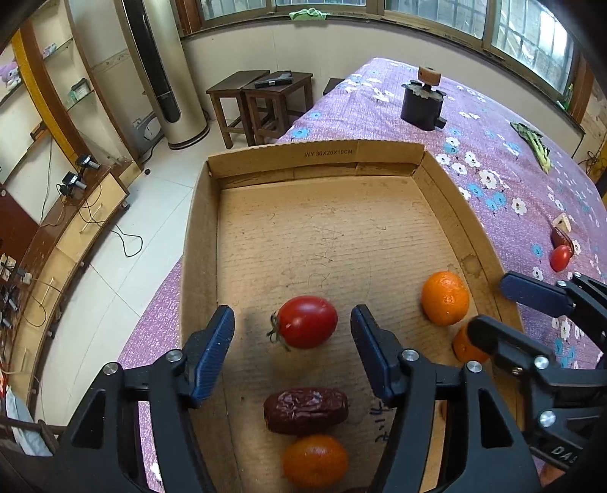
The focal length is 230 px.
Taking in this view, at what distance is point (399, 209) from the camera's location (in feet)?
0.611

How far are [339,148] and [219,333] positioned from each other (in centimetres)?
16.4

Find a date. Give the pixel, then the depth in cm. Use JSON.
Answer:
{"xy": [305, 410], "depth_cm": 9.2}

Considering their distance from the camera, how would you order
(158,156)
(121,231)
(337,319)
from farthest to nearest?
1. (158,156)
2. (121,231)
3. (337,319)

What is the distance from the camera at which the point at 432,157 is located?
0.178 meters

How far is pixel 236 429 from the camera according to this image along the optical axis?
0.104m

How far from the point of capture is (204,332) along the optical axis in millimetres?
91

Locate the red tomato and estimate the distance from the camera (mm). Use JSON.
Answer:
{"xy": [306, 321], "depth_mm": 113}

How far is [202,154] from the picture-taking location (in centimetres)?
150.8

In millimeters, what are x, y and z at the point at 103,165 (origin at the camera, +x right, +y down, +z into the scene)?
(-1222, -538, 1077)

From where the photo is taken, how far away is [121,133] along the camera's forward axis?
47.85 inches

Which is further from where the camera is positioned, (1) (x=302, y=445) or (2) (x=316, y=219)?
(2) (x=316, y=219)

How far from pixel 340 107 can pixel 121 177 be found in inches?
69.44

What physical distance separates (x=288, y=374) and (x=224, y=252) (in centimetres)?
9.4

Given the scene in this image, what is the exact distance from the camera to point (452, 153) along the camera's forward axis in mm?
230

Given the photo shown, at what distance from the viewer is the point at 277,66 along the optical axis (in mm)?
1144

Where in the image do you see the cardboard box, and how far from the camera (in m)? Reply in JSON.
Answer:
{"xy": [201, 243], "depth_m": 0.144}

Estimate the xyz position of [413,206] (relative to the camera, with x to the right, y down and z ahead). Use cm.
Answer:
(11.0, -3.8, 18.9)

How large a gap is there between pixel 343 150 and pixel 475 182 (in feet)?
0.587

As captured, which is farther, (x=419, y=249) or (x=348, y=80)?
(x=348, y=80)
